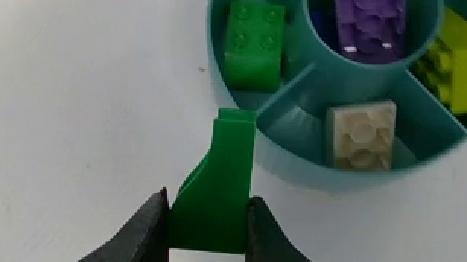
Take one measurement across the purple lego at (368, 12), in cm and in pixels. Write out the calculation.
Real size ≈ 3.2 cm
Endpoints: (336, 12), (405, 12)
Size in the image = 405 - 336 = 69 px
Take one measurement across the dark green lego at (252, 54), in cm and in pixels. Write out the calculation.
Real size ≈ 5.0 cm
Endpoints: (250, 90), (257, 2)
Size in the image = sqrt((257 - 250)^2 + (90 - 2)^2) = 88 px
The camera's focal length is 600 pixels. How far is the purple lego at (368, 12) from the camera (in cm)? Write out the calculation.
Distance from the camera = focal length * real size / size in the image = 600 * 3.2 / 69 = 27.8 cm
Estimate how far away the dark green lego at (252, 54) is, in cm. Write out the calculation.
Distance from the camera = focal length * real size / size in the image = 600 * 5.0 / 88 = 34.1 cm
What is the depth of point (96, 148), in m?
0.365
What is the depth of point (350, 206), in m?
0.361
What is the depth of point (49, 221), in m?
0.355
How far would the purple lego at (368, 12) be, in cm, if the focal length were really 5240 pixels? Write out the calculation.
Distance from the camera = focal length * real size / size in the image = 5240 * 3.2 / 69 = 243.0 cm
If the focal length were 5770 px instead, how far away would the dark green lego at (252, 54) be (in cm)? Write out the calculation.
Distance from the camera = focal length * real size / size in the image = 5770 * 5.0 / 88 = 327.8 cm
